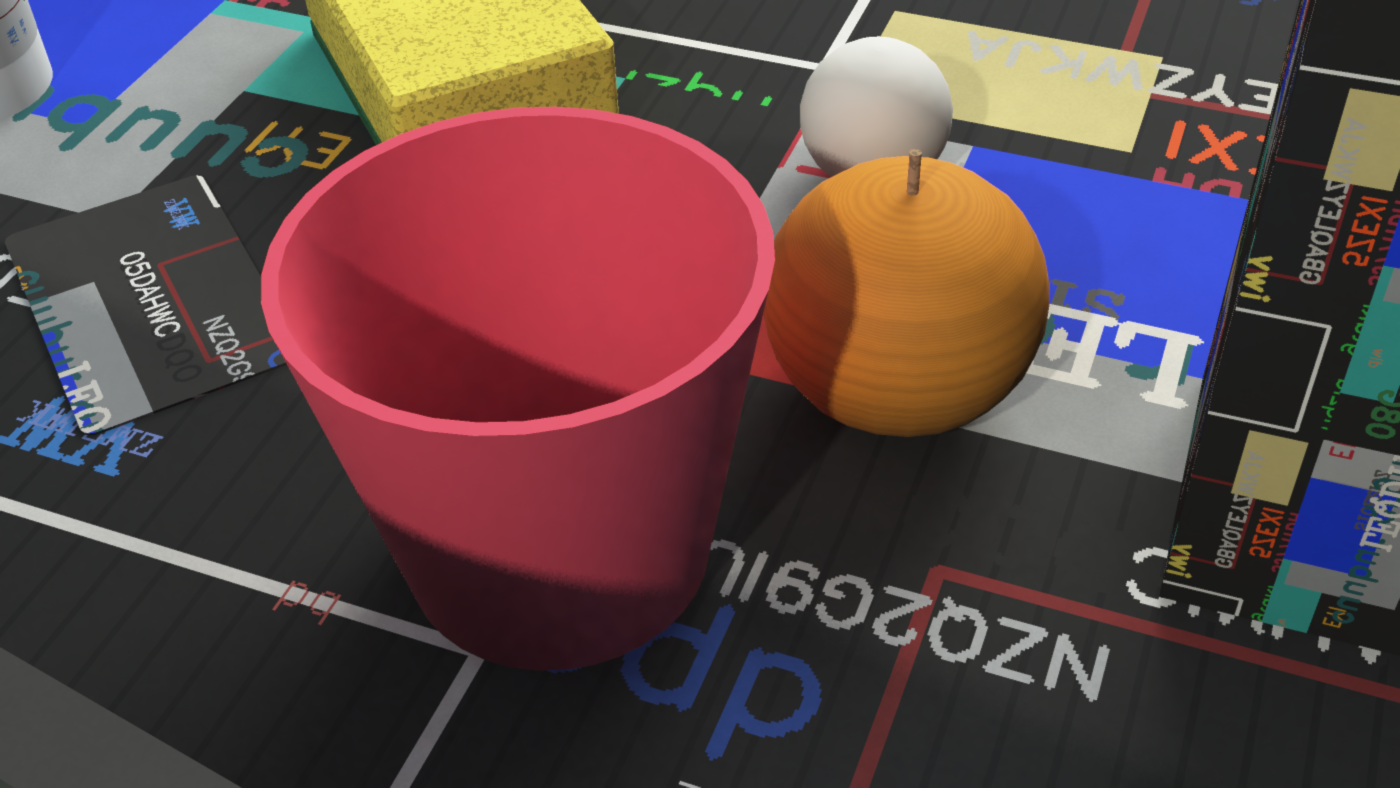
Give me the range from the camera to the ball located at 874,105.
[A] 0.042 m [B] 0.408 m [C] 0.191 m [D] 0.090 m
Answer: B
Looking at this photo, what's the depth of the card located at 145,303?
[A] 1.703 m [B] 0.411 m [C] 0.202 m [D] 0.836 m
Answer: B
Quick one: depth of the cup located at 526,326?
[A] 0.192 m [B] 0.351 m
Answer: B
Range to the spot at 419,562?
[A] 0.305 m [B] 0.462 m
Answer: A
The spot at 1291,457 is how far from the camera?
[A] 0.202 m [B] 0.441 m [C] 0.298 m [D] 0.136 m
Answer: C
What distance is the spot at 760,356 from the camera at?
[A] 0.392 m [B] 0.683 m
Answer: A
